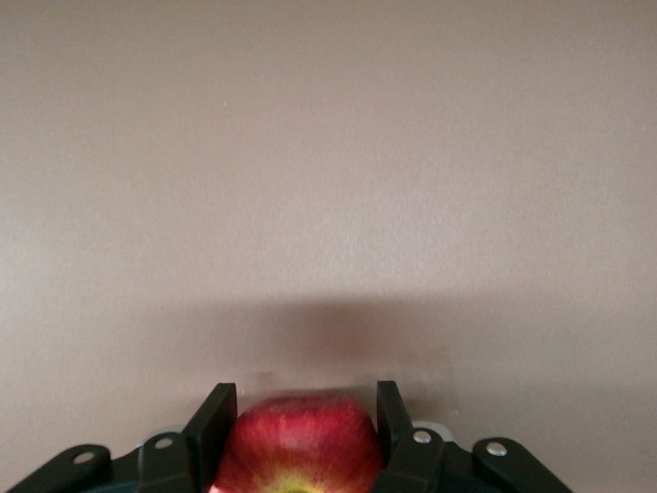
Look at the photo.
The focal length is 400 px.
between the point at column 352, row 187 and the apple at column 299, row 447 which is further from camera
That's the point at column 352, row 187.
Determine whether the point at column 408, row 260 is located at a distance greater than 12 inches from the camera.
no
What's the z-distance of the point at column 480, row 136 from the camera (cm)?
18.5 centimetres or so.
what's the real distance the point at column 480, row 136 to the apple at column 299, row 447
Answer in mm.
Estimated: 153 millimetres.
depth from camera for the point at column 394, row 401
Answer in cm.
13.8 centimetres from the camera.
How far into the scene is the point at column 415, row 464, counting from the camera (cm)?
The camera is 9.9 centimetres from the point at column 415, row 464.
